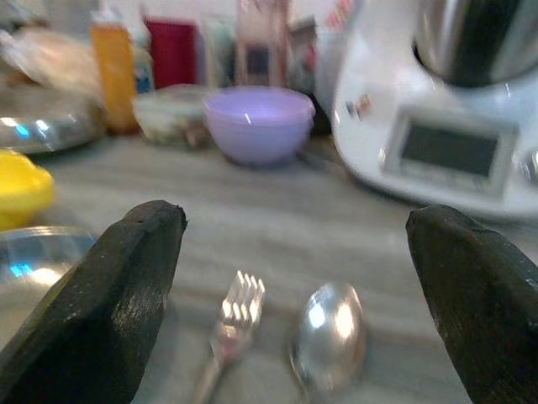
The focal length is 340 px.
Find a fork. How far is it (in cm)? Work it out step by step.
Position in the image: (231, 324)
Edges: (211, 335), (247, 347)
Size in the image = √((247 - 211)² + (347 - 335)²) = 38 px
Real size ≈ 2.3 cm
Depth = focal length · real size / size in the image = 340 · 2.3 / 38 = 20.6 cm
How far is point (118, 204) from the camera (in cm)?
33.5
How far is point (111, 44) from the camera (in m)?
0.46
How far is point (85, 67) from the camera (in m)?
0.52
